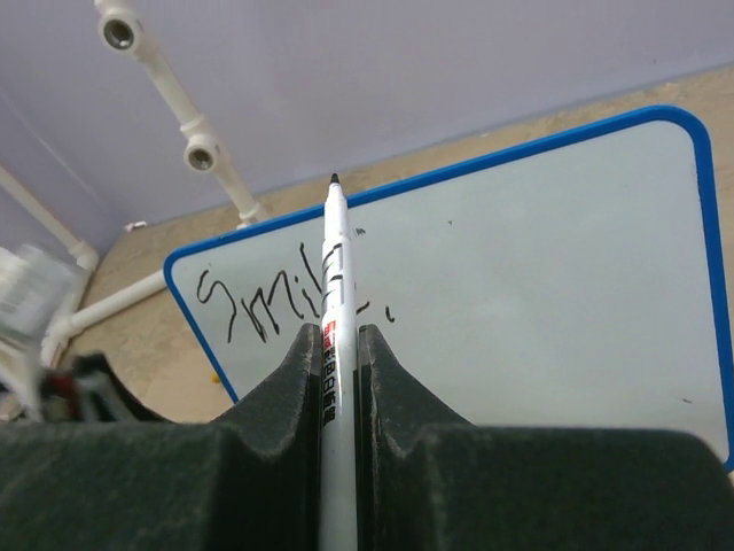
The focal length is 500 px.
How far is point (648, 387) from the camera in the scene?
256 mm

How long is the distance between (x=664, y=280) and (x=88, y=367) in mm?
289

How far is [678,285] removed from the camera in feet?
0.76

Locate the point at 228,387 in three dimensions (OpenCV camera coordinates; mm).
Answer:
(-96, 77, 338)

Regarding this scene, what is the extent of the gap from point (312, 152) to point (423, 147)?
0.18m

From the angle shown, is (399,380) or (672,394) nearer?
(399,380)

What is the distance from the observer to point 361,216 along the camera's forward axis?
24.9cm

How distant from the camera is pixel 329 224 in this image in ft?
0.55

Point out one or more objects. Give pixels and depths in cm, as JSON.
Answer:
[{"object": "slim white marker", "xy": [335, 260], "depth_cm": 15.7}, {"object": "blue-framed white rectangular whiteboard", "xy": [562, 251], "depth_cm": 23.3}]

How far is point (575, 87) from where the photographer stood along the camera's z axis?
2.033ft

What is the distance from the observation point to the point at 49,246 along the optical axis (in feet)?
2.72

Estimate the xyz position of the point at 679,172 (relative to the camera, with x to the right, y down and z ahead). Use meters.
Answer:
(0.130, -0.043, 0.211)

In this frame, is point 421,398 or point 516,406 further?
point 516,406

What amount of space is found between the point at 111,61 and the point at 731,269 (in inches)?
31.20

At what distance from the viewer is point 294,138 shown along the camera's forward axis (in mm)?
754

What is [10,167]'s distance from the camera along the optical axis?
2.611 feet

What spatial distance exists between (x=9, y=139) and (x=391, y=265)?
84.6 cm

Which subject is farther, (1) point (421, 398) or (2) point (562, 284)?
(2) point (562, 284)
